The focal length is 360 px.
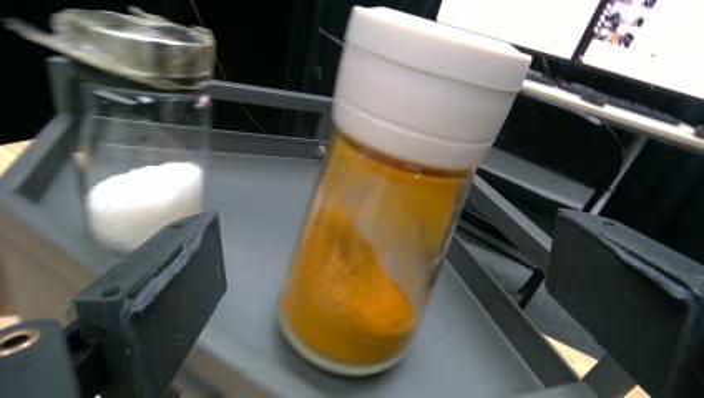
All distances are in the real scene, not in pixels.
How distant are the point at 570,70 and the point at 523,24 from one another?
28.9 cm

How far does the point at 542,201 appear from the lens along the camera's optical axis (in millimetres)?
1099

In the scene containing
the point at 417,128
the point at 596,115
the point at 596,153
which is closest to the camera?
the point at 417,128

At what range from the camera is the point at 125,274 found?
2.52 inches

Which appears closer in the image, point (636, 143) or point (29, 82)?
point (29, 82)

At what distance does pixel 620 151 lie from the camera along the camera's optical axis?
875 millimetres

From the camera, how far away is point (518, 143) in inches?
40.61

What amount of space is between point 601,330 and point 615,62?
1.862m

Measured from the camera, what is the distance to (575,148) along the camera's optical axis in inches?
36.38

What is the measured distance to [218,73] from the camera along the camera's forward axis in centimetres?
153.5

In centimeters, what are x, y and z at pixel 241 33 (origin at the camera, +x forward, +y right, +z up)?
(148.8, -45.5, 68.3)

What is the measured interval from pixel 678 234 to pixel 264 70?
210.3 centimetres

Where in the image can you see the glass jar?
(141, 125)

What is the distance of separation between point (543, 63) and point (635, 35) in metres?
0.330

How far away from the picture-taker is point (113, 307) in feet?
0.185

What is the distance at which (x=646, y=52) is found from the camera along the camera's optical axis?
1443mm

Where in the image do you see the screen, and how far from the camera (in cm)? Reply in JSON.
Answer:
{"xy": [578, 33], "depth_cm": 151.3}

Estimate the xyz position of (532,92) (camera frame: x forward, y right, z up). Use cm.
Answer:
(131.1, 66.0, 39.0)

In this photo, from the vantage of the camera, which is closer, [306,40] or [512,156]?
[512,156]
